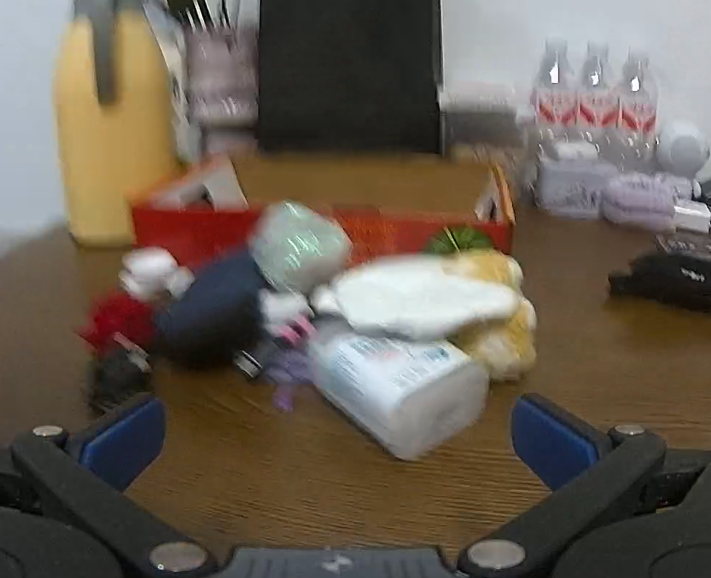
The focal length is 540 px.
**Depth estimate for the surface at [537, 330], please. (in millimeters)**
Around 394 mm.

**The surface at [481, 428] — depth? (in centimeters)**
Estimated at 29.8 cm.

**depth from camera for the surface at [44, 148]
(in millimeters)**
Close to 983 mm.

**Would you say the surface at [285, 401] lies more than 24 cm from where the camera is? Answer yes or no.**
yes

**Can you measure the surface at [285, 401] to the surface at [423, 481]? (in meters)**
Close to 0.101 m.

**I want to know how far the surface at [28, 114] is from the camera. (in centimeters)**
Its depth is about 95.8 cm.

